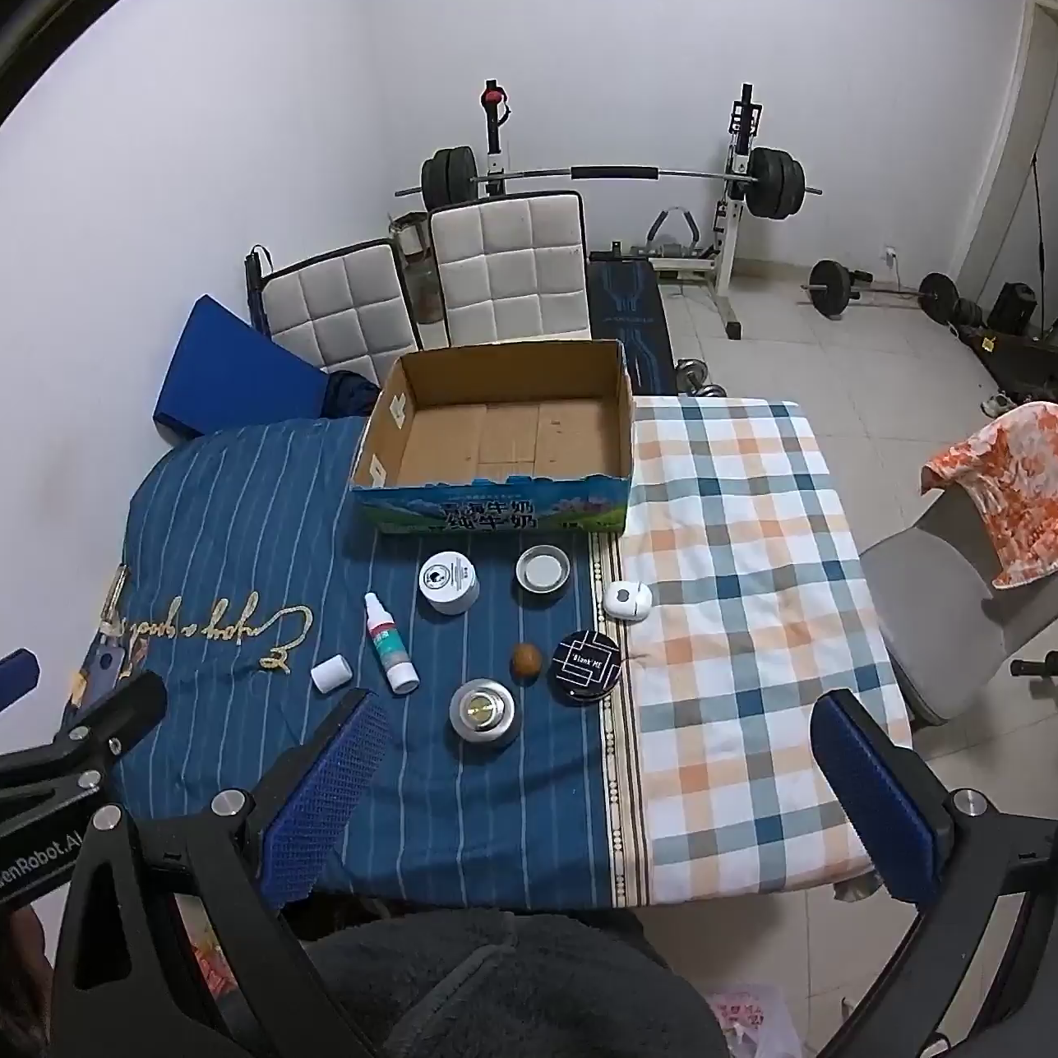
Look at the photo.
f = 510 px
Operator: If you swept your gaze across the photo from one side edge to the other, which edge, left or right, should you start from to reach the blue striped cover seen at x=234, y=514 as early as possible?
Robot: left
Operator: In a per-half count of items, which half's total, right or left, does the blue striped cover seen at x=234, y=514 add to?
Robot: left
